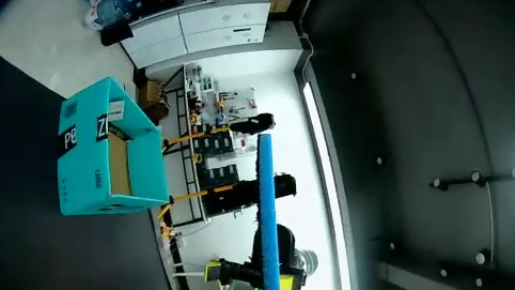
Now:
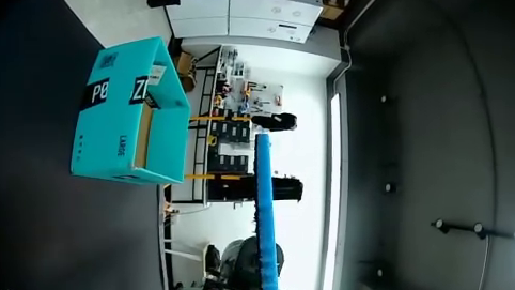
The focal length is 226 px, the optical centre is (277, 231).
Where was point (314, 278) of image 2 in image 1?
[330, 266]
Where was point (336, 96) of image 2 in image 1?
[306, 85]
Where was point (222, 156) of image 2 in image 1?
[211, 170]
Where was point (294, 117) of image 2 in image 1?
[270, 115]
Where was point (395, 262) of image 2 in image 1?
[405, 232]
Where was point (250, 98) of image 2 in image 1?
[225, 108]
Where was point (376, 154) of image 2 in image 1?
[360, 131]
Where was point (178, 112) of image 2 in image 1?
[151, 138]
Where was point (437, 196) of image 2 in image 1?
[428, 156]
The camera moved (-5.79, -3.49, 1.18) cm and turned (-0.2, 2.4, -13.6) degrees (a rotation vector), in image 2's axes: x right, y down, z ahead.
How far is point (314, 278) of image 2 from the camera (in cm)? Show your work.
In image 1: (330, 266)
Lens distortion: small
With the camera's turn undone = (330, 266) rotated by (0.2, -2.4, 13.6) degrees = (311, 275)
Shift in x = 311 − 314 = -3 px, too small to triangulate
Estimated depth ≈ 356.2 cm
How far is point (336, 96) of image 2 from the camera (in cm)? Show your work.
In image 1: (306, 85)
Lens distortion: too large to triangulate
Estimated depth ≈ 291.1 cm
